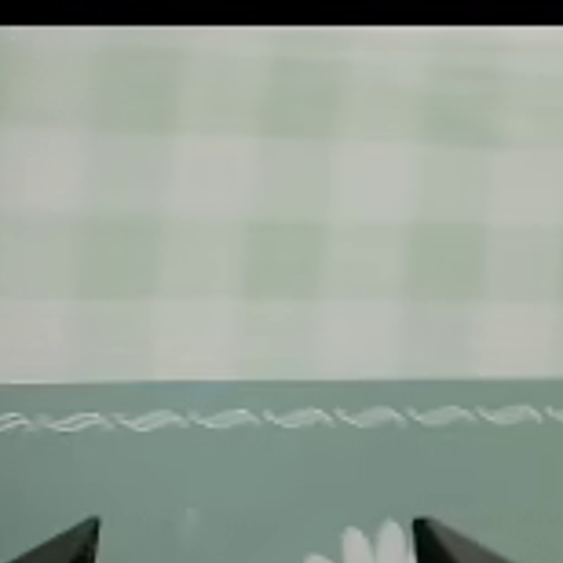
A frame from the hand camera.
The estimated depth of the spot at pixel column 480, row 513 from the camera is 43 cm.
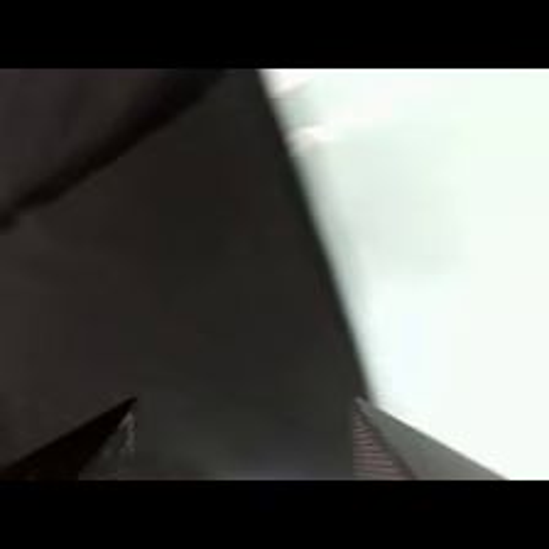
The estimated depth of the spot at pixel column 28, row 363 from the camera is 40 cm.
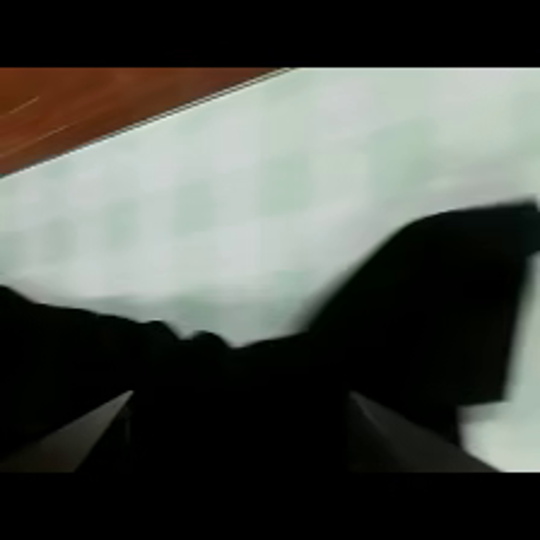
The estimated depth of the spot at pixel column 379, row 432 from the camera is 16 cm.
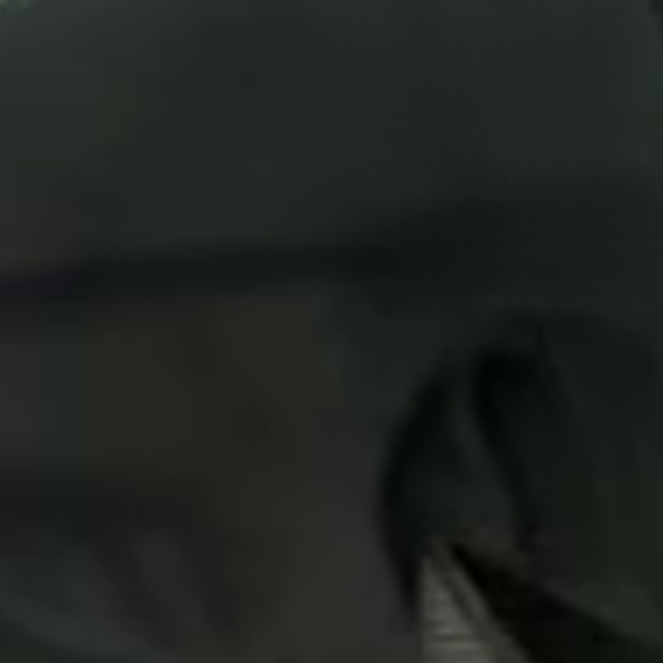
The estimated depth of the spot at pixel column 454, row 546 from the camera is 20 cm.
